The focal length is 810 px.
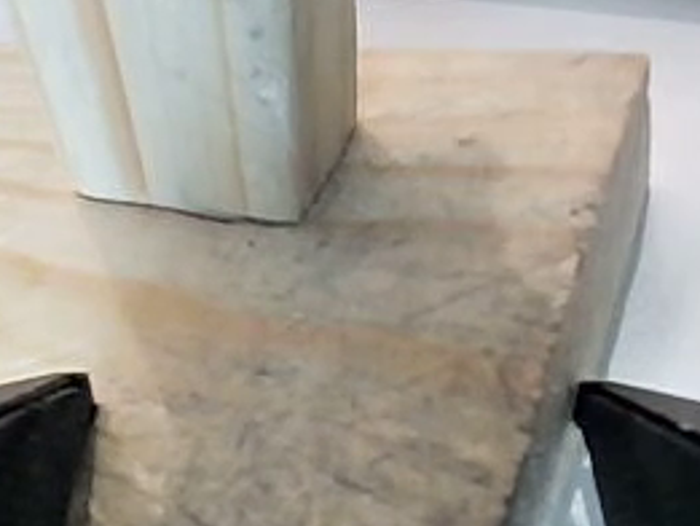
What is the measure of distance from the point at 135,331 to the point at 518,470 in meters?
0.051

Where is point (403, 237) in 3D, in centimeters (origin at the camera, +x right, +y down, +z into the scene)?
(0.7, -0.3, 10.2)

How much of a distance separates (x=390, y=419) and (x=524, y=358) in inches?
0.63

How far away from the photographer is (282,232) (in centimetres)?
10.6

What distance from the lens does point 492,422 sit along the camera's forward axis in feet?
0.276

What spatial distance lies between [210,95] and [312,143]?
1.4 centimetres

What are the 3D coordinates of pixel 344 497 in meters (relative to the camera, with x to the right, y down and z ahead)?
(-0.001, 0.024, 0.081)

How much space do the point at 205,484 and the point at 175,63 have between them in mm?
50

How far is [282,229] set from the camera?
0.107 m

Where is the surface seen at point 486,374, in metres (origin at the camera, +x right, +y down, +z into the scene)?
(0.015, 0.012, 0.088)

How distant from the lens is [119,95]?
0.341 feet

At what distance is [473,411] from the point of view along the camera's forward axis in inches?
3.35

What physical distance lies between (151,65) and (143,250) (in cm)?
2.5

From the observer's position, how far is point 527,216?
0.100 m

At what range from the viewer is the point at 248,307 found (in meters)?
0.100

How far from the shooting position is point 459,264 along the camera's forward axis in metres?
0.097

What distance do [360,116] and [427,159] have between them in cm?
1.4

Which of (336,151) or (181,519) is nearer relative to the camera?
(181,519)

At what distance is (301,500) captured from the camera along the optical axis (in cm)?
8.2

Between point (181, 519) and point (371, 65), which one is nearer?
point (181, 519)
